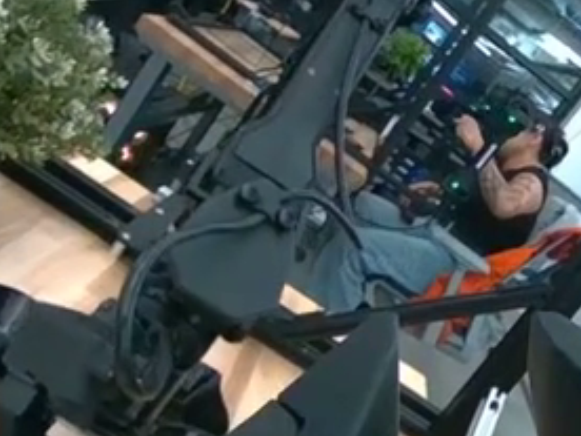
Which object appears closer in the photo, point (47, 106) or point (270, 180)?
point (270, 180)

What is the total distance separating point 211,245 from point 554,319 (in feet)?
0.926

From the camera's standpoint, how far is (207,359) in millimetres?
686

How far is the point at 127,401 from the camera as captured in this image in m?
0.356

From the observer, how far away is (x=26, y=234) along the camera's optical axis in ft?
2.287

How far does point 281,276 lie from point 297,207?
1.68 inches

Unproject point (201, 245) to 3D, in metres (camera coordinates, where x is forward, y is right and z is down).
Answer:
(0.366, -0.044, 0.014)

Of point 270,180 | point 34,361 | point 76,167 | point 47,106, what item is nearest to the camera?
point 34,361

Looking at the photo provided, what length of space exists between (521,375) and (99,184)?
1.722 feet

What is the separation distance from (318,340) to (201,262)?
44.2cm

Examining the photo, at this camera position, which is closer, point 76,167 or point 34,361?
point 34,361

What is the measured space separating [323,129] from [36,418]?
227mm

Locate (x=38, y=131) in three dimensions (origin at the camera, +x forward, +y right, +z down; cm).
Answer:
(59.0, -19.8, -6.9)

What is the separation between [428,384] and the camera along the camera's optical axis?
0.918m

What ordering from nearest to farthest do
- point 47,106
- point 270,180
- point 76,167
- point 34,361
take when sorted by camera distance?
1. point 34,361
2. point 270,180
3. point 47,106
4. point 76,167

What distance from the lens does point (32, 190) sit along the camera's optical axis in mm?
772

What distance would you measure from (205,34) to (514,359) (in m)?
1.864

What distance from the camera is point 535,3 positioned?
173.44 inches

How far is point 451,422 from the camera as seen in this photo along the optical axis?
76.6 cm

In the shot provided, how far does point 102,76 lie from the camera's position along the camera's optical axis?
610mm

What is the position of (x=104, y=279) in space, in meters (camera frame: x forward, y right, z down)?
(0.702, -0.177, 0.060)

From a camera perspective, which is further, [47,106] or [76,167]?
[76,167]

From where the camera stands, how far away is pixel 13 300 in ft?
1.811
